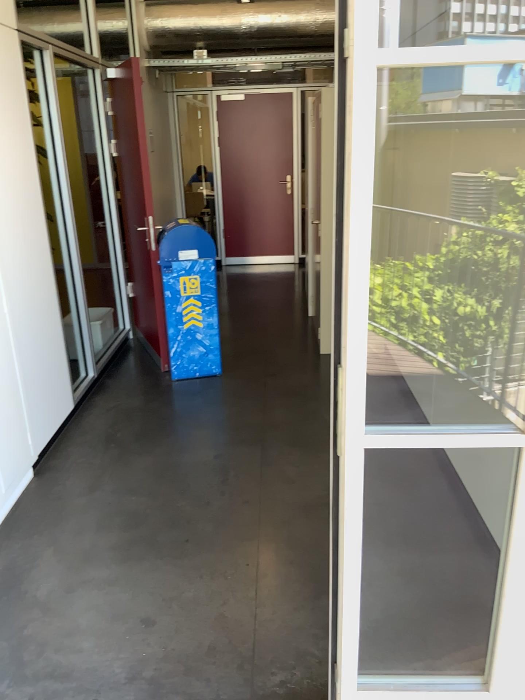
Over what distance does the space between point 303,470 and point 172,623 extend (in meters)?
1.11

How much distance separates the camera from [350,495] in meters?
1.37

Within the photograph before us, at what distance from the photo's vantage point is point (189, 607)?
2.11m

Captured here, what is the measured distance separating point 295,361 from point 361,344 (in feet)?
10.2

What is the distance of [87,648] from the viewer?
196 centimetres

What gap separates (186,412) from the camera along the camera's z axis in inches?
143

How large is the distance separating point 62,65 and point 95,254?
5.22 ft

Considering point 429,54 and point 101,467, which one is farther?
point 101,467

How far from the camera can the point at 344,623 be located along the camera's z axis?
58.2 inches

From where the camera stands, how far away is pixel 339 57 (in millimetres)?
1119

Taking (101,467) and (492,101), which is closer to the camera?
(492,101)

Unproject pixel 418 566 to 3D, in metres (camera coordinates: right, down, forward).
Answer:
(0.60, 0.85, 2.22)

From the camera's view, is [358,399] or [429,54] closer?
[429,54]

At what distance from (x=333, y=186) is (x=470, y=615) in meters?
1.63

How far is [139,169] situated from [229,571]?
2601 mm

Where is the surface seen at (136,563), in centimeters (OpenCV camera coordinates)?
(-50, 88, 234)

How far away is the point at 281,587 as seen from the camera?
2.19 m

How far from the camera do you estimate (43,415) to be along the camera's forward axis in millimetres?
3098

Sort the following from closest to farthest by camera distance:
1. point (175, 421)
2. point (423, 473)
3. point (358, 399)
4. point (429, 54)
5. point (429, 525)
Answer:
point (429, 54)
point (358, 399)
point (429, 525)
point (423, 473)
point (175, 421)

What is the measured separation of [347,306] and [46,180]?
2.59 meters

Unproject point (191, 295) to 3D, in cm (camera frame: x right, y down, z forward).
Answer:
(-47, -32, 395)

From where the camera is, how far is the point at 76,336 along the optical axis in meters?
3.66

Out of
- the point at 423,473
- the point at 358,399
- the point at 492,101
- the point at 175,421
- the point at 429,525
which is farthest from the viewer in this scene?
the point at 175,421
